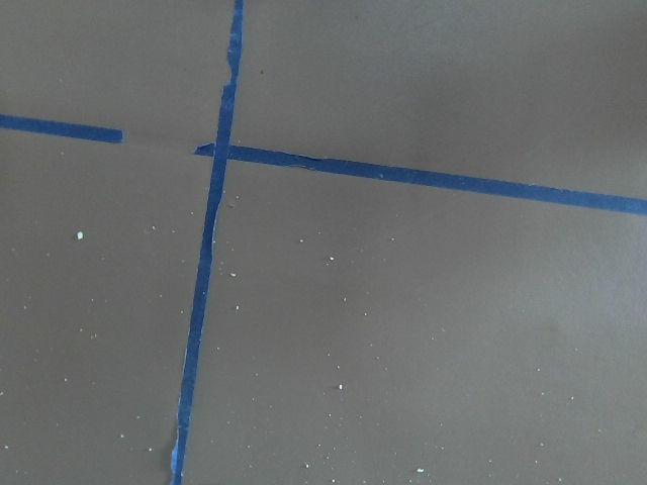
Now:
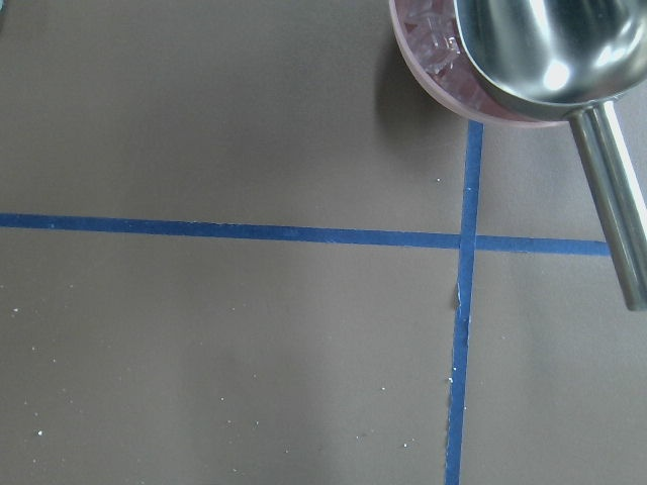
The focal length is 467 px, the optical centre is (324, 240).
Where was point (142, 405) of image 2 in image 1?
[451, 369]
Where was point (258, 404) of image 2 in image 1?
[575, 379]
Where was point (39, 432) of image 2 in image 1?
[339, 387]
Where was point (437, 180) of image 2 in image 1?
out of view
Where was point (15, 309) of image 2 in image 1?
[330, 258]
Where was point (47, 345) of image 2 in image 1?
[358, 297]
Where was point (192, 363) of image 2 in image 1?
[511, 330]
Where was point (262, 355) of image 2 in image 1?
[586, 328]
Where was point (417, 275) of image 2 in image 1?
out of view
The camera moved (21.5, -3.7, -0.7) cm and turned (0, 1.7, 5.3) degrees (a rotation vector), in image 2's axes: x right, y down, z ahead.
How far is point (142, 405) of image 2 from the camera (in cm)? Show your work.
In image 1: (451, 369)
Lens distortion: small
Without the rotation = (451, 369) rotated by (0, -1.7, -5.3) degrees = (447, 356)
Parallax in x = 447 − 142 = 305 px
Pixels from centre = 447 − 324 = 123 px
Depth = (focal length × move right − pixels from centre × move ahead) / parallax = (467 × 21.5 − 123 × (-0.7)) / 305 = (10040.5 − (-86.1)) / 305 = 10126.6 / 305 = 33.2 cm
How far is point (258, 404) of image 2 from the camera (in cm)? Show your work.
In image 1: (575, 379)
Lens distortion: small
Without the rotation = (575, 379) rotated by (0, -1.7, -5.3) degrees = (569, 354)
Parallax in x = 569 − 258 = 311 px
Pixels from centre = 569 − 324 = 245 px
Depth = (focal length × move right − pixels from centre × move ahead) / parallax = (467 × 21.5 − 245 × (-0.7)) / 311 = (10040.5 − (-171.5)) / 311 = 10212 / 311 = 32.8 cm
